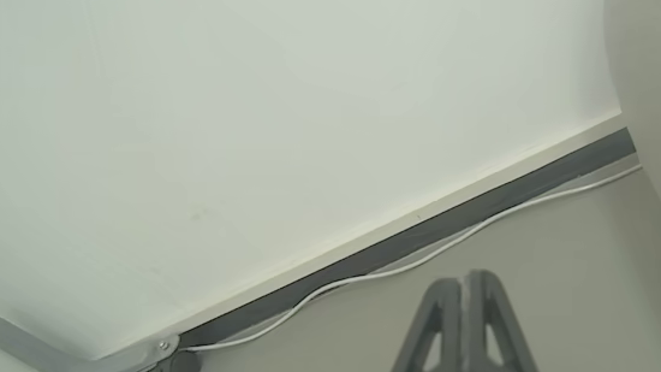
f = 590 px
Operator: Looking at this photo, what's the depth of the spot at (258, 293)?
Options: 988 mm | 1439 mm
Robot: 988 mm
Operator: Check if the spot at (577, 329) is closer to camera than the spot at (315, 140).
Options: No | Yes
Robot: Yes
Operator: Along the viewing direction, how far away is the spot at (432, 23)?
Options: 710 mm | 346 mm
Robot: 710 mm
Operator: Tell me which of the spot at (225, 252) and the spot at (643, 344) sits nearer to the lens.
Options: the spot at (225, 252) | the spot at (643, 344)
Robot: the spot at (643, 344)
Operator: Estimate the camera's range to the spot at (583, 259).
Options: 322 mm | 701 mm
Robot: 701 mm
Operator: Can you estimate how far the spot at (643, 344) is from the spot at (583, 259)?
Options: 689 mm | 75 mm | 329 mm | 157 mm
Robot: 157 mm
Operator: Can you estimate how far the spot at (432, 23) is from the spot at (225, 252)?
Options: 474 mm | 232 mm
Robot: 474 mm
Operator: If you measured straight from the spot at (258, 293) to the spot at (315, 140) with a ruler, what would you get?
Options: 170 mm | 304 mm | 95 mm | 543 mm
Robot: 304 mm
